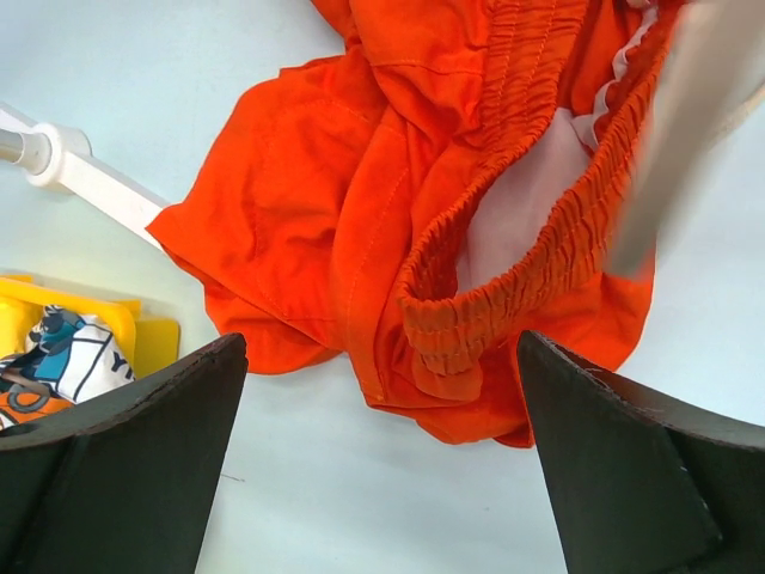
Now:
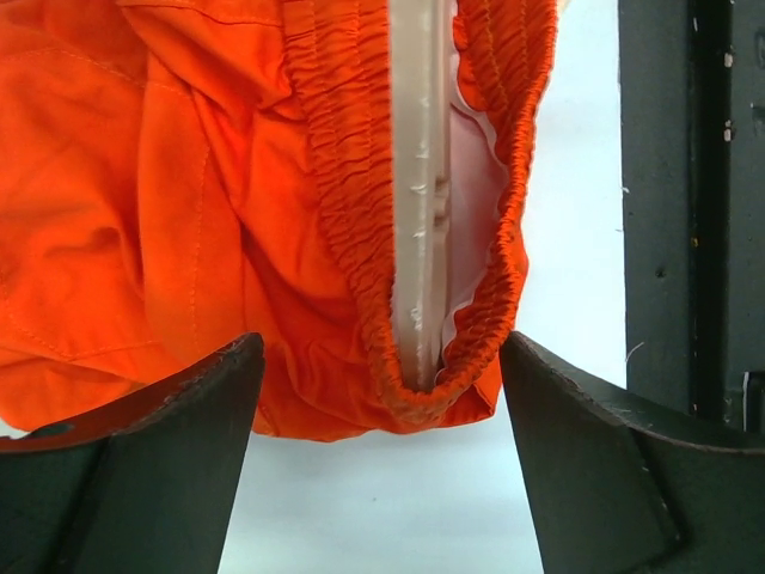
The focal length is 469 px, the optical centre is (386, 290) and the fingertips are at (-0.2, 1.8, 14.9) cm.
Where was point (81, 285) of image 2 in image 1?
[304, 267]
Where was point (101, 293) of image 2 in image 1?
[315, 276]
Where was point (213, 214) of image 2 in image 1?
[392, 222]
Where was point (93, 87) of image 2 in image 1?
[347, 128]
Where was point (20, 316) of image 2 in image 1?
[263, 282]
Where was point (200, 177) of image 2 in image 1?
[390, 194]
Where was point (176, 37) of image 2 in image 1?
[405, 85]
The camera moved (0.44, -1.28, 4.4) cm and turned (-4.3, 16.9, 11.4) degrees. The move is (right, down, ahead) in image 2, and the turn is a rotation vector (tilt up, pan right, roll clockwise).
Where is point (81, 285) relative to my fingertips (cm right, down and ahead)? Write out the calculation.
In image 1: (304, 267)
Lens distortion: small
With the camera's turn undone = (304, 267) rotated by (4.3, -16.9, -11.4) degrees = (142, 261)
Shift in x = 142 - 81 = 61 px
Pixels from centre = 142 - 386 = -244 px
Depth = (focal length × move right - pixels from centre × move ahead) / shift = (469 × 0.44 - (-244) × 4.4) / 61 = (206.36 - (-1073.6)) / 61 = 1279.96 / 61 = 21.0 cm
Right of the camera = (x - centre x) × depth / focal length = (81 - 386) × 21.0 / 469 = -13.7 cm
Down from the camera = (y - centre y) × depth / focal length = (285 - 290) × 21.0 / 469 = -0.2 cm
From the fingertips = (right, down, depth) - fingertips = (-13.7, -0.2, 21.0) - (-0.2, 1.8, 14.9) = (-13.5, -2.0, 6.1) cm
Would the fingertips close on that exact spot? no
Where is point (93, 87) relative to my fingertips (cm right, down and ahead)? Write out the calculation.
In image 1: (347, 128)
Lens distortion: small
With the camera's turn undone = (347, 128) rotated by (4.3, -16.9, -11.4) degrees = (157, 99)
Shift in x = 157 - 93 = 64 px
Pixels from centre = 157 - 386 = -229 px
Depth = (focal length × move right - pixels from centre × move ahead) / shift = (469 × 0.44 - (-229) × 4.4) / 64 = (206.36 - (-1007.6)) / 64 = 1213.96 / 64 = 19.0 cm
Right of the camera ≈ -12.0 cm
Down from the camera ≈ -8.4 cm
From the fingertips = (right, down, depth) - fingertips = (-12.0, -8.4, 19.0) - (-0.2, 1.8, 14.9) = (-11.8, -10.2, 4.1) cm
Would the fingertips close on that exact spot? no
